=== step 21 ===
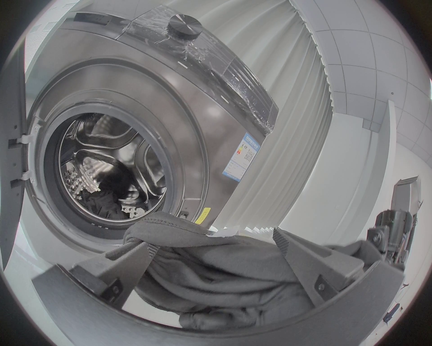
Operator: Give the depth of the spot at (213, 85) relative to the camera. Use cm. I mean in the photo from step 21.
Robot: 17.6 centimeters.
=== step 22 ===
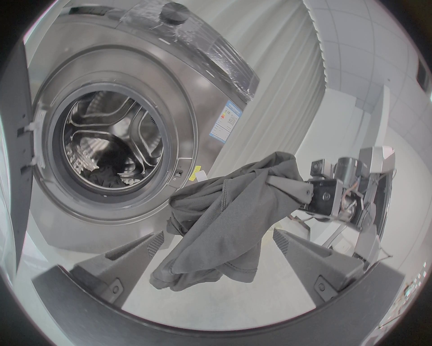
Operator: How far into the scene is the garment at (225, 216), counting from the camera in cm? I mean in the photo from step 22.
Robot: 12.6 centimeters.
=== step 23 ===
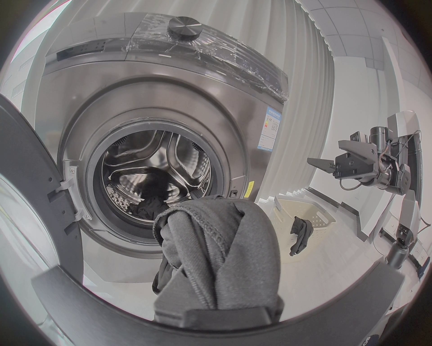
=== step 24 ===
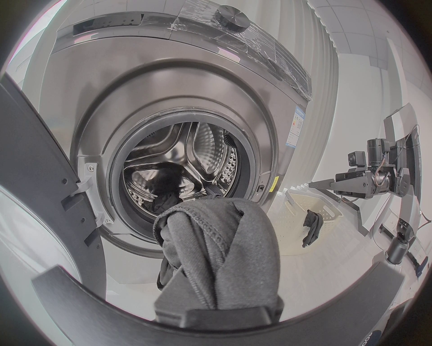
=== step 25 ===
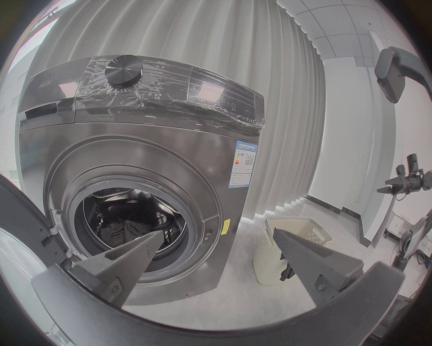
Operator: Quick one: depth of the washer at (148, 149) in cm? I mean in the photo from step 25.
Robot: 17.6 centimeters.
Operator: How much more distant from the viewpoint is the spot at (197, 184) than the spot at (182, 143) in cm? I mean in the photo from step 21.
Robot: 4.7 centimeters.
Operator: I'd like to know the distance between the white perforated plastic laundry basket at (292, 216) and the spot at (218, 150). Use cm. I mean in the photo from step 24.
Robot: 52.2 centimeters.
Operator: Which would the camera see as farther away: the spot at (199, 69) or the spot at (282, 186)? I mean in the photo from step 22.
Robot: The spot at (199, 69).
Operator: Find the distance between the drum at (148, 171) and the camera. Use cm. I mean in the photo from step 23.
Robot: 47.9 centimeters.
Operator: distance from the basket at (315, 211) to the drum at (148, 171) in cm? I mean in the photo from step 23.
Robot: 102.8 centimeters.
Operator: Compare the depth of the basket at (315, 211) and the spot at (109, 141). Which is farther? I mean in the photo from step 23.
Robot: The basket at (315, 211).
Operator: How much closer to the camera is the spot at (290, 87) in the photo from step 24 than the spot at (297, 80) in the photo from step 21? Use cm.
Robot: 60.3 centimeters.
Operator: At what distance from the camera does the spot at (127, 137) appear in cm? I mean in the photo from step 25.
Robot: 15.3 centimeters.
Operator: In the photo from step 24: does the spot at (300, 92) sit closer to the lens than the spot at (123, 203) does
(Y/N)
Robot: N.
